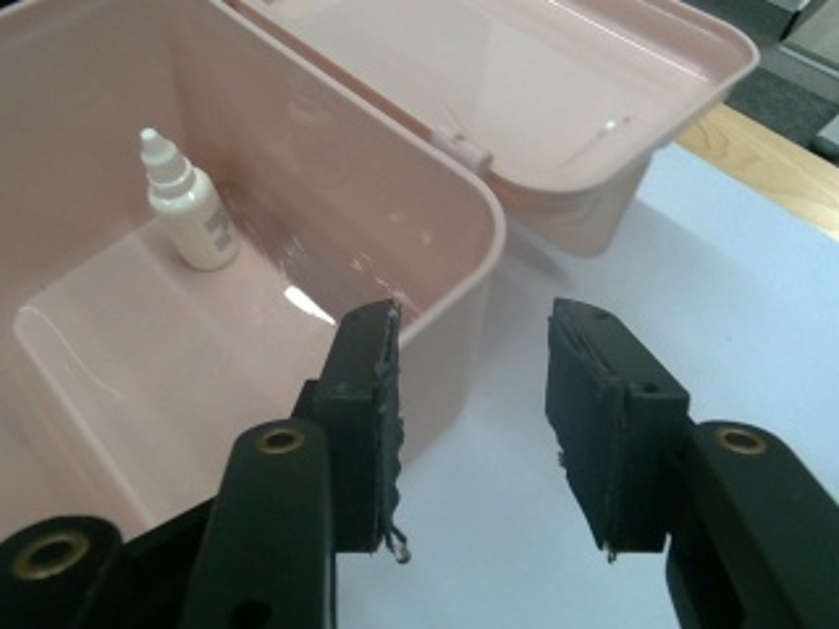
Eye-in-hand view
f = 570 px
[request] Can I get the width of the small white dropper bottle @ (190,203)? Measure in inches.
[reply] That'd be about 1.1in.
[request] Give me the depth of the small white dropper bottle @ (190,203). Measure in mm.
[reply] Roughly 267mm from the viewpoint.
